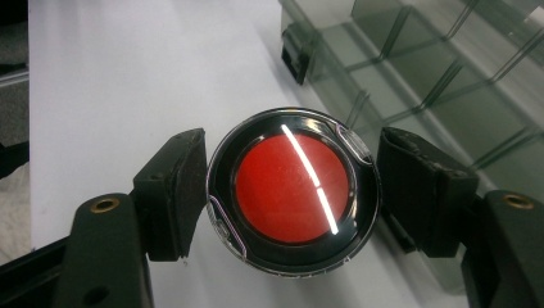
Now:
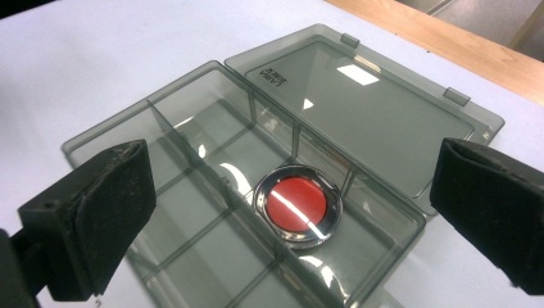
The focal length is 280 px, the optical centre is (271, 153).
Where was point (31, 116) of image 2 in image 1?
out of view
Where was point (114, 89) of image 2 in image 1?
out of view
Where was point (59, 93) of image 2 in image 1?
out of view
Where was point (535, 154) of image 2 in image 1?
out of view
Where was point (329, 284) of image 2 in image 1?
hidden
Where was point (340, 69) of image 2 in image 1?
out of view
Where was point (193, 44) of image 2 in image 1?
out of view
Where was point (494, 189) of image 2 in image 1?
on the gripper
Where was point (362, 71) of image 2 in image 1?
out of view
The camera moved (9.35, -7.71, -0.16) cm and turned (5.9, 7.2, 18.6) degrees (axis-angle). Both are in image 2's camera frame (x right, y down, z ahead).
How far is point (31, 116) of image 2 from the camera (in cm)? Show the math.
Same point in image 1: out of view, so can't triangulate
Depth ≈ 26.0 cm
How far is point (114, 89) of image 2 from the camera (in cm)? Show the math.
Same point in image 1: out of view, so can't triangulate
Depth ≈ 27.9 cm
